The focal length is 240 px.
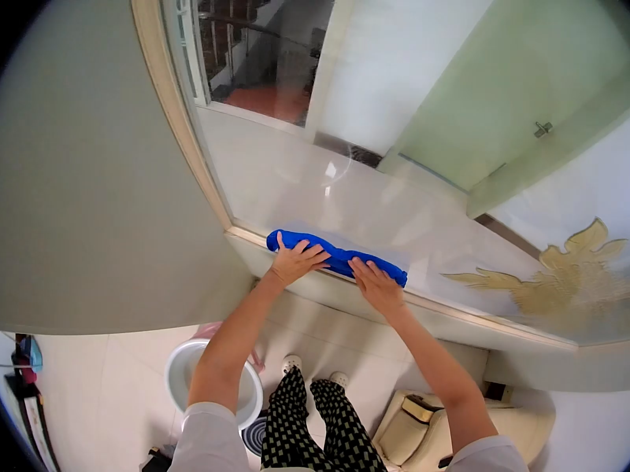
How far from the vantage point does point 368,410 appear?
1157 mm

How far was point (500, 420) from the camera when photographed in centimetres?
55.5

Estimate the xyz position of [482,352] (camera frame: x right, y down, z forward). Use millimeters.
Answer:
(1238, 887, 1342)

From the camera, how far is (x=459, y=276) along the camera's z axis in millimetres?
377

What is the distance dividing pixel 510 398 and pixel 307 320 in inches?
67.74

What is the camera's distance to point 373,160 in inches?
58.55

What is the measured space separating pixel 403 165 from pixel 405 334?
134.1 cm

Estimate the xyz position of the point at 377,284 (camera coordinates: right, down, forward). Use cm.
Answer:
(11.7, 9.3, 44.3)

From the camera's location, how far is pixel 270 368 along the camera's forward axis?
1.185m

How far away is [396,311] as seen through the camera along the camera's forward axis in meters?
0.427

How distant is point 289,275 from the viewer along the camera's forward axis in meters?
0.499

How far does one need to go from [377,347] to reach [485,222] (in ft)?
3.983

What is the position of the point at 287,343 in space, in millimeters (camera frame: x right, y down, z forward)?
(-163, 596, 1251)

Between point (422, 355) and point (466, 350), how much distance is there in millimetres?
1448

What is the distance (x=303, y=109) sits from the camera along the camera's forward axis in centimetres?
140.0

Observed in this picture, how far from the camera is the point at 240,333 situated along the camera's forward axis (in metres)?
0.347
